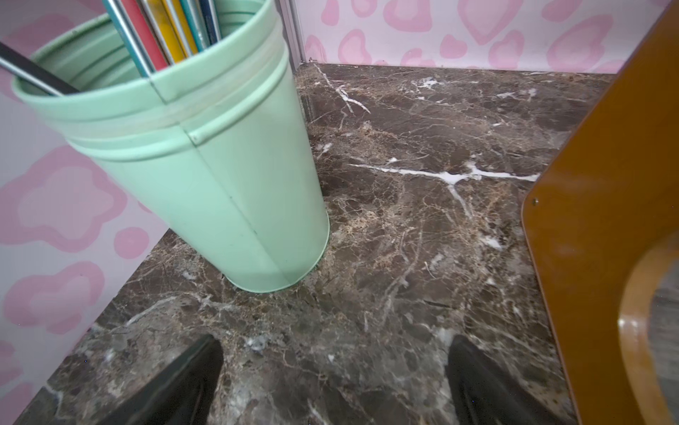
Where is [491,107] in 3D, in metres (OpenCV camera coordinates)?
(0.184, -0.112, 0.274)

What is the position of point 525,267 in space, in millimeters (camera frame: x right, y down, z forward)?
(140, 37, 171)

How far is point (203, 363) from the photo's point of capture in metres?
0.08

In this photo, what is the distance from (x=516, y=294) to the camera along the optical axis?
0.16 meters

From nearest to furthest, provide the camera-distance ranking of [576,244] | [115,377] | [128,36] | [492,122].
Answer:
[128,36], [576,244], [115,377], [492,122]

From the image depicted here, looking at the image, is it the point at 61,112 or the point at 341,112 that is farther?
the point at 341,112

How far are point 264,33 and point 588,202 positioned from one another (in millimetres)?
178

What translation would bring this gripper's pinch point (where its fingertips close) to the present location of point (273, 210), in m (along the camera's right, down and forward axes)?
(-0.032, -0.051, 0.032)

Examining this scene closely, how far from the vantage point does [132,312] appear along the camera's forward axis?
0.634 feet

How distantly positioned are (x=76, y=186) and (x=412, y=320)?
0.993 feet

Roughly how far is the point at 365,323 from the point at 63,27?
314mm

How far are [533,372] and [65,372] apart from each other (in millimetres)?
317

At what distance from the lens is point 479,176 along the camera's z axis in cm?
22.2

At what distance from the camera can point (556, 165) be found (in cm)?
15.5

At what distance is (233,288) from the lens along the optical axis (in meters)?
0.19

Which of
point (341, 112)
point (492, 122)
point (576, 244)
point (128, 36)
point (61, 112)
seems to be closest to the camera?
point (61, 112)

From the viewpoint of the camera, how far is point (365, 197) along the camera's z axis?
0.749 feet

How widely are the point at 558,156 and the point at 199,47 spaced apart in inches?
8.53

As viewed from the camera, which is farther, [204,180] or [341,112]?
[341,112]

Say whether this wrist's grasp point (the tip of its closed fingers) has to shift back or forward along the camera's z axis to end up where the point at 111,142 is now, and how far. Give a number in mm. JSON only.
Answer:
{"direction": "back", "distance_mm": 19}

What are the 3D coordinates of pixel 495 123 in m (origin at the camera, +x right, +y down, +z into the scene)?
(0.178, -0.090, 0.258)

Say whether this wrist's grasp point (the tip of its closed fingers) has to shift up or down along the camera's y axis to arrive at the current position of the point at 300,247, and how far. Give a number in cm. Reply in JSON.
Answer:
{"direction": "up", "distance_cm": 2.7}

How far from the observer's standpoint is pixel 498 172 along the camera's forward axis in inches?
8.72

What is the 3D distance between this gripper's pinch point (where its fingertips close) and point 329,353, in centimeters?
7.4

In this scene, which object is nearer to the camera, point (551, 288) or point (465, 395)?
point (465, 395)

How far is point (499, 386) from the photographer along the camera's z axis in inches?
2.64

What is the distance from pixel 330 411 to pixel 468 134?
0.27 meters
